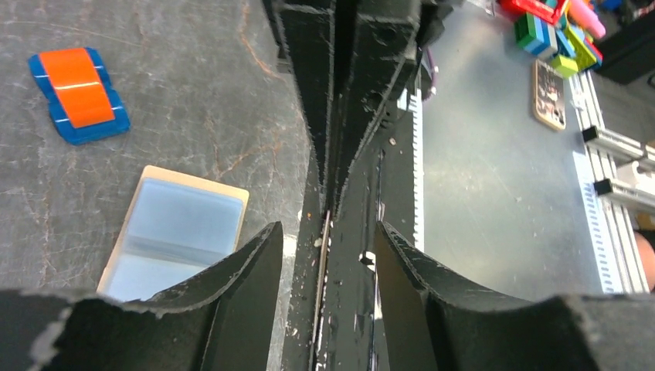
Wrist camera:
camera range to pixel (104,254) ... 29 cm
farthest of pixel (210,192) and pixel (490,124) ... Pixel (490,124)
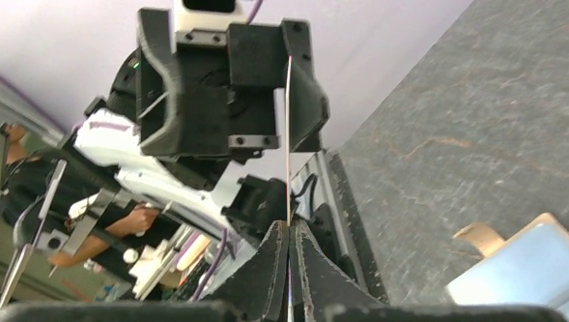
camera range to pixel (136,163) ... 55 cm
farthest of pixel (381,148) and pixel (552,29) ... Pixel (381,148)
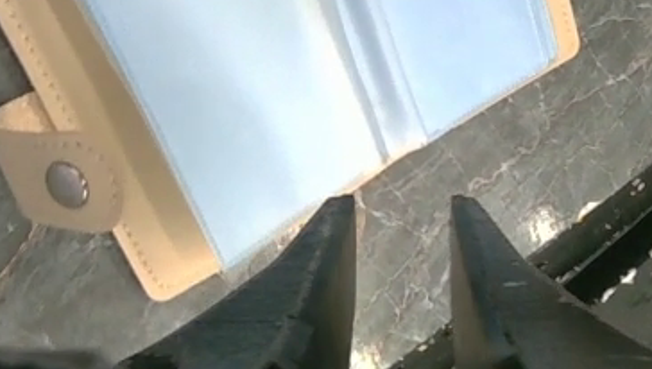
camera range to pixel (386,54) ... 22 cm
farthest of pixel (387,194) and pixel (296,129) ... Pixel (387,194)
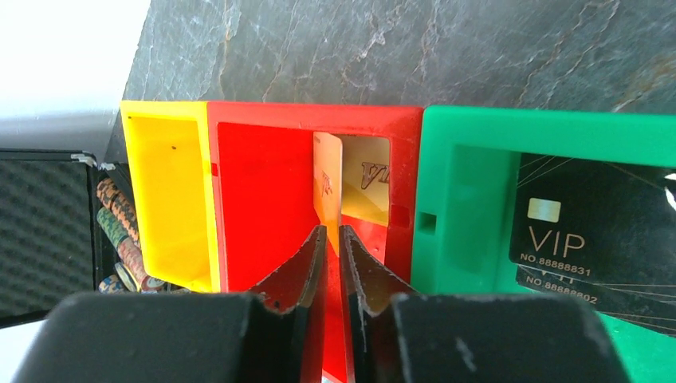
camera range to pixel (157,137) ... 26 cm
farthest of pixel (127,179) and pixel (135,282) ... Pixel (135,282)
